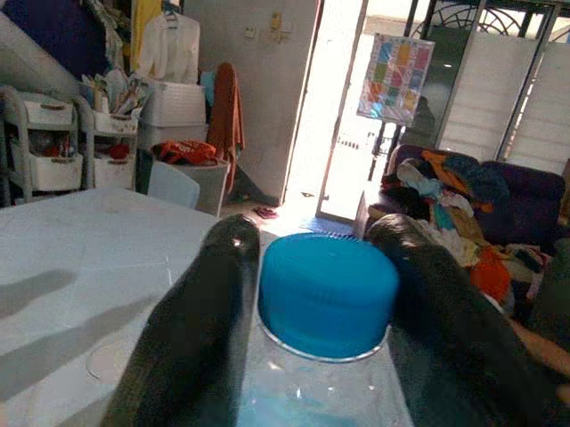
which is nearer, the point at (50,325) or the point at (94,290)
the point at (50,325)
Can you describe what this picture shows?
Two dark gripper fingers are on either side of a clear bottle's blue top at a pale table, with storage carts, a bright doorway and a sofa piled with clothes behind.
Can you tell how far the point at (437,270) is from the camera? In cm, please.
about 7.3 cm
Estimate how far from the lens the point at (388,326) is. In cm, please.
about 8.2 cm
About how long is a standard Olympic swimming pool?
50 metres
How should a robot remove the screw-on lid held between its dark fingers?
Grip the sides and twist counterclockwise
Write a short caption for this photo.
Gripper at a bottle in a cluttered room
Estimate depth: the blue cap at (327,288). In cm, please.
about 7.0 cm
